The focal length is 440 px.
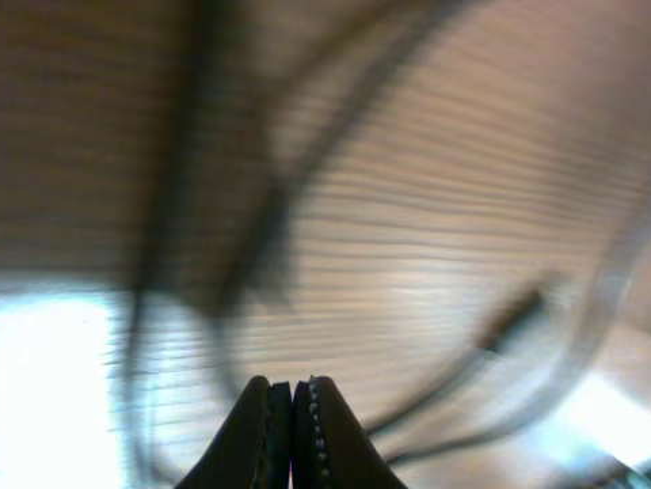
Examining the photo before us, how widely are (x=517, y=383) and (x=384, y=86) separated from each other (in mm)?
191

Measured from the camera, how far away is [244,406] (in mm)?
77

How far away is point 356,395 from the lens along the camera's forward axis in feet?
0.496

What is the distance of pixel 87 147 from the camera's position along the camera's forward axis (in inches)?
2.65

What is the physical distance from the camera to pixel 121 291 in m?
0.084

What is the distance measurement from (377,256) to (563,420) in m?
0.279

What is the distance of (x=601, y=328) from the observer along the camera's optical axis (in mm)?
252

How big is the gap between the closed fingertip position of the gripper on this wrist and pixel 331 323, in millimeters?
33

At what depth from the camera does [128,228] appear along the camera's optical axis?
78 mm

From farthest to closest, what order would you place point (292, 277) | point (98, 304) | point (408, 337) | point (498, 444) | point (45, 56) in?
1. point (498, 444)
2. point (408, 337)
3. point (292, 277)
4. point (98, 304)
5. point (45, 56)

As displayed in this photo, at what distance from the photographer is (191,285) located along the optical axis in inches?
3.61

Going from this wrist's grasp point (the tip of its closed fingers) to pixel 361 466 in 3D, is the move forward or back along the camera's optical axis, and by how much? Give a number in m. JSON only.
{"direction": "back", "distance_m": 0.035}

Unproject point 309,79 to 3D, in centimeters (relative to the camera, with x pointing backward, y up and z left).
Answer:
(-8.3, 3.1, 0.3)

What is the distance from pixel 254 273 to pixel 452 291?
77 mm

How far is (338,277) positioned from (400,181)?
0.029 m

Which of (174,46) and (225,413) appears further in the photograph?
(225,413)

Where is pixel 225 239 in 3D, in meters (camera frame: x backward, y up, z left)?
(-0.090, 0.001, 0.021)

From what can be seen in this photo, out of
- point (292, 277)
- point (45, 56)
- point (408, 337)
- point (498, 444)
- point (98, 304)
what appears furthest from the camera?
point (498, 444)

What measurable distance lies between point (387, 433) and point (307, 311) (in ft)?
0.305

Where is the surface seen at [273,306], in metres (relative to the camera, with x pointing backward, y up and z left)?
(-0.108, -0.015, 0.013)

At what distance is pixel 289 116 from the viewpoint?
84mm

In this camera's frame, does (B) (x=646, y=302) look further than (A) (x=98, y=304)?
Yes

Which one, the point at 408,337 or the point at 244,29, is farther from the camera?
the point at 408,337

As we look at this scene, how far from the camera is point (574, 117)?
13.5cm

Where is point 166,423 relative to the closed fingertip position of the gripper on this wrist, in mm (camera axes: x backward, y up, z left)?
(-14, -12, 32)

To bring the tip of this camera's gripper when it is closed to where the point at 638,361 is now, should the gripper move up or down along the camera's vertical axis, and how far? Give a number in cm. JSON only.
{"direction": "down", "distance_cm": 5.2}

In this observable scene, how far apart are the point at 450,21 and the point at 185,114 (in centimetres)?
5.9
